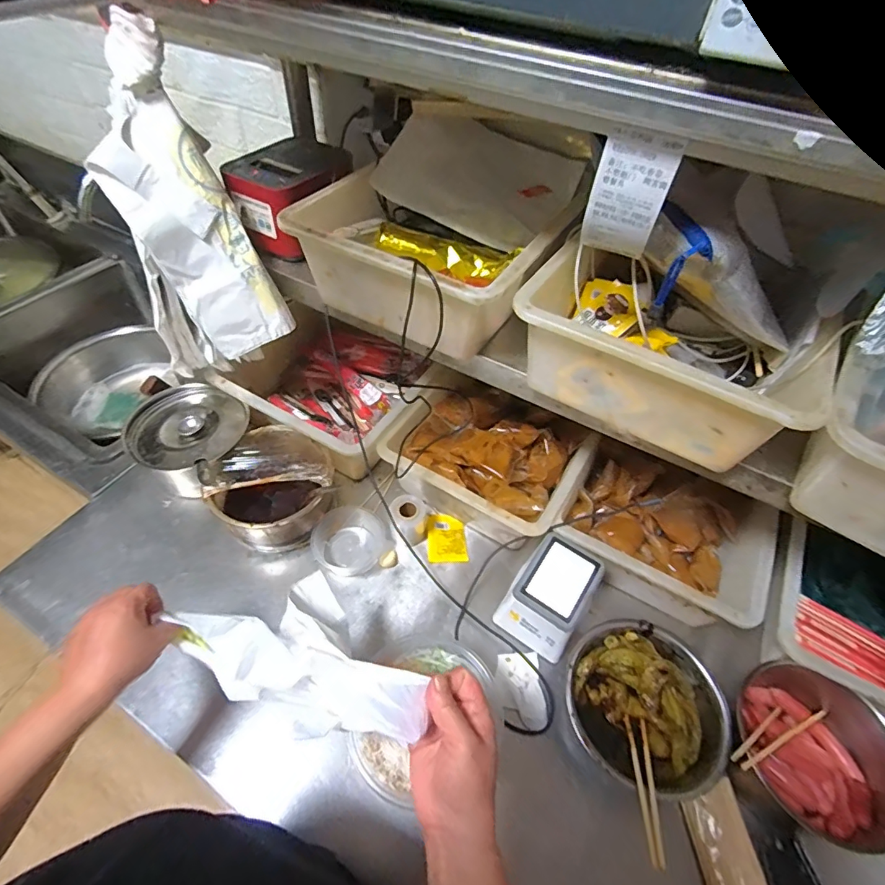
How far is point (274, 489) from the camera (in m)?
0.663
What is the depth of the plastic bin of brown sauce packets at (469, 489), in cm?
75.2
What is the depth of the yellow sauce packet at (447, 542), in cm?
73.6
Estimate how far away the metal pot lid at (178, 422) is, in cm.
74.2
